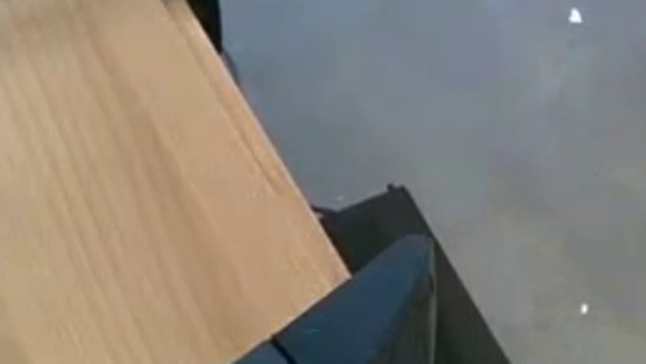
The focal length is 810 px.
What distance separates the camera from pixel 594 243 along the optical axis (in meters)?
1.527

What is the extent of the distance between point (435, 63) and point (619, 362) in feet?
2.371

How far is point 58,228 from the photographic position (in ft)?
1.237

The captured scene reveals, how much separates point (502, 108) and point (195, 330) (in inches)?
55.14

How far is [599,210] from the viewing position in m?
1.562

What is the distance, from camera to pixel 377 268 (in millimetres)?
94

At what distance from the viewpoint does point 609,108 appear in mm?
1690

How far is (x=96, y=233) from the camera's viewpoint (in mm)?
376

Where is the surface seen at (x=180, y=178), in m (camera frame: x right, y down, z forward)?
(-0.062, -0.003, 0.391)

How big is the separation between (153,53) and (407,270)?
1.148 ft

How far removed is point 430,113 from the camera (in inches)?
65.19

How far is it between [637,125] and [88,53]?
1482 mm

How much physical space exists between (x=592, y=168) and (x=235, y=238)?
4.487ft

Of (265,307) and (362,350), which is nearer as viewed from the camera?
(362,350)

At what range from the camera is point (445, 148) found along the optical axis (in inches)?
63.63

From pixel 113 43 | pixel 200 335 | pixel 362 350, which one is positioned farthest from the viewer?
pixel 113 43

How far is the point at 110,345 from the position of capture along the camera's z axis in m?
0.354

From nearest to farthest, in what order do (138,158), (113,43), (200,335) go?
(200,335) < (138,158) < (113,43)

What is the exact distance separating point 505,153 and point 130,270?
52.36 inches

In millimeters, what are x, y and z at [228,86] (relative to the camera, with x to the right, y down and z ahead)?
(-44, -48, 417)

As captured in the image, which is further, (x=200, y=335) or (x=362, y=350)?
(x=200, y=335)

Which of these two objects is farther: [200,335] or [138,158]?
[138,158]

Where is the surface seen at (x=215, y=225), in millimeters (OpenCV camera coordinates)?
(-45, 19, 381)
